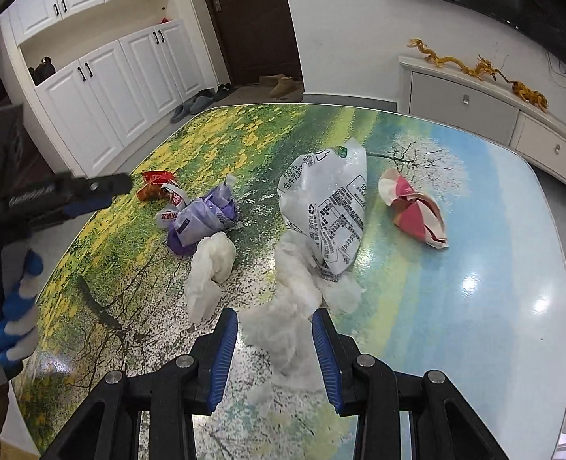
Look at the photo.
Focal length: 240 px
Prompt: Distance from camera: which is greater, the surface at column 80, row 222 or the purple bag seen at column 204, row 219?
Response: the surface at column 80, row 222

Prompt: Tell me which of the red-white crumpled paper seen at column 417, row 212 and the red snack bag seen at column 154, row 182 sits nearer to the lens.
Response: the red-white crumpled paper

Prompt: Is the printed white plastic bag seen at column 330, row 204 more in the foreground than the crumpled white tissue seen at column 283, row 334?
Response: nope

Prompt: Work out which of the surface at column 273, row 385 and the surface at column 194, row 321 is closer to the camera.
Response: the surface at column 273, row 385

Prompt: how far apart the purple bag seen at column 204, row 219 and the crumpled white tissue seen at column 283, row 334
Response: about 10.3 cm

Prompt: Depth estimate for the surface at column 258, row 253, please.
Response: about 18.0 cm

